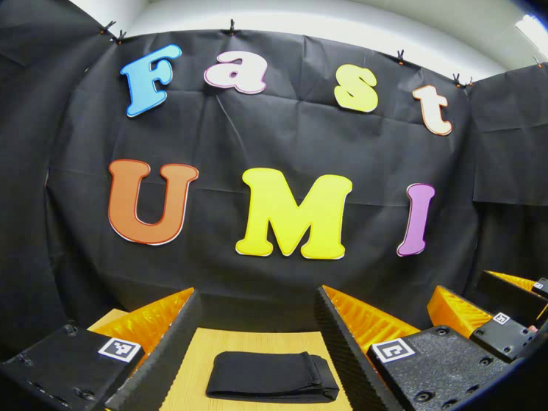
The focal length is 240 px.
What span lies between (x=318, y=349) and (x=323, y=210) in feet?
1.86

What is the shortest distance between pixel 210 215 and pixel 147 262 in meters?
0.26

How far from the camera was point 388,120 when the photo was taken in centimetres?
68.6

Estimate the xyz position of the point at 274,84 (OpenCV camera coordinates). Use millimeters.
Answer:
(6, -415, 631)

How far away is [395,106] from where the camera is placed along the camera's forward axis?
689 mm

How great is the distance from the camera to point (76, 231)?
55.7 centimetres

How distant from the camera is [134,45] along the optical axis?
1.834 ft

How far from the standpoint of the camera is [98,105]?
55.7 cm

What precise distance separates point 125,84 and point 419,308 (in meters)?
1.44

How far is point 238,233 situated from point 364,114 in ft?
1.89

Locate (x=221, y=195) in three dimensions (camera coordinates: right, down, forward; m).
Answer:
(-0.145, -0.031, 0.634)

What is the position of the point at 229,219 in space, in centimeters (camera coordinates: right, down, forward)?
(-12.3, 4.4, 63.7)

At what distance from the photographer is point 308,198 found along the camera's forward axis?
0.65 meters

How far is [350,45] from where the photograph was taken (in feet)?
2.16

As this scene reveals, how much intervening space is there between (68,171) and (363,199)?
0.95 meters

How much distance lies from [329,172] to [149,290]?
68.3cm

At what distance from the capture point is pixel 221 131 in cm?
62.0

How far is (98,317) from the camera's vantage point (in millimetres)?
606
